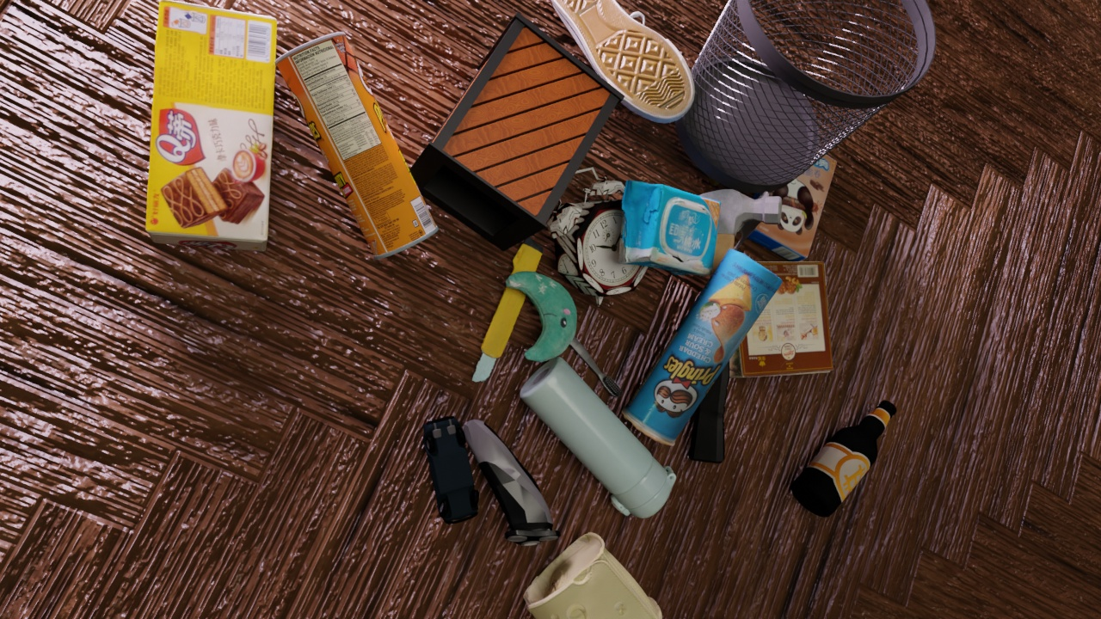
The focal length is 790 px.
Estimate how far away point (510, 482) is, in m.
0.833
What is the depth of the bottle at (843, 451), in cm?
102.5
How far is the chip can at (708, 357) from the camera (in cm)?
90.5
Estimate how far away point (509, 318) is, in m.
0.889
